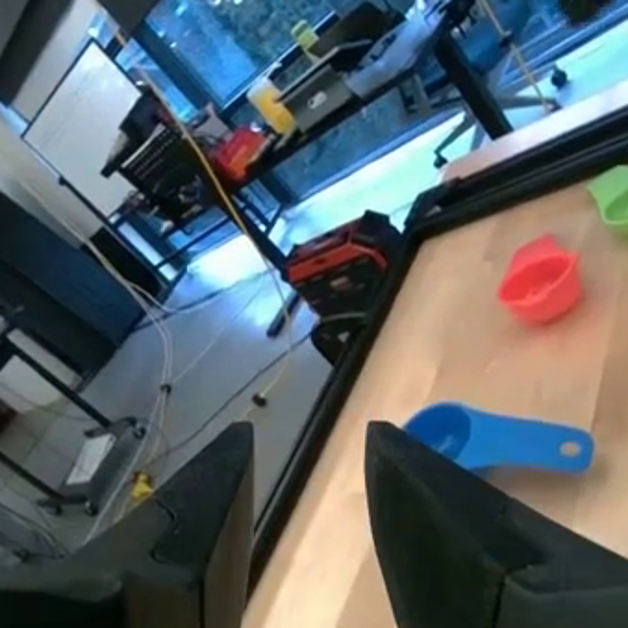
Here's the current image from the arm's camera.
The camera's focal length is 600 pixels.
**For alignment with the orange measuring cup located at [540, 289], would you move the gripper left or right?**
right

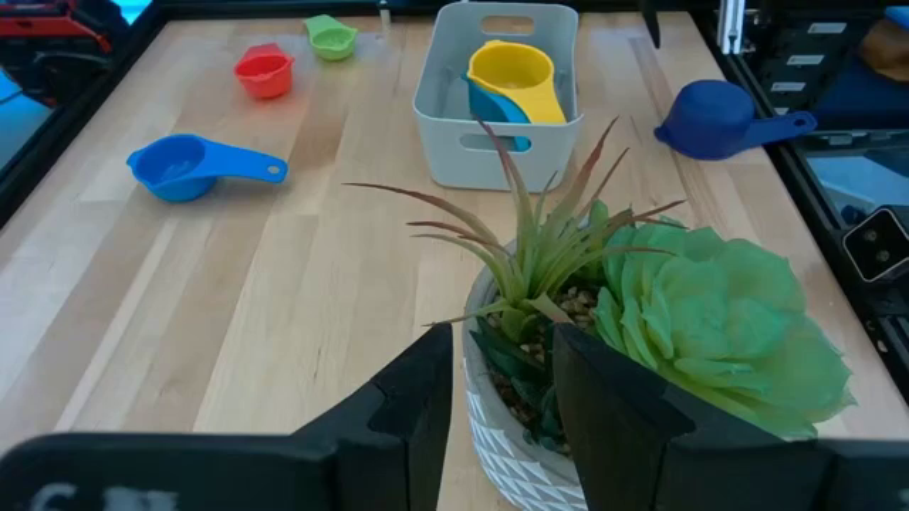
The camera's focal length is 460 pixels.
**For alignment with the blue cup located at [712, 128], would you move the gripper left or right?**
right

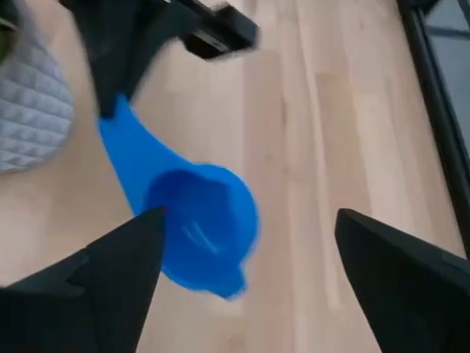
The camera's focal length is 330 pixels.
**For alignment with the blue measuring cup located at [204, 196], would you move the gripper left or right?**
left

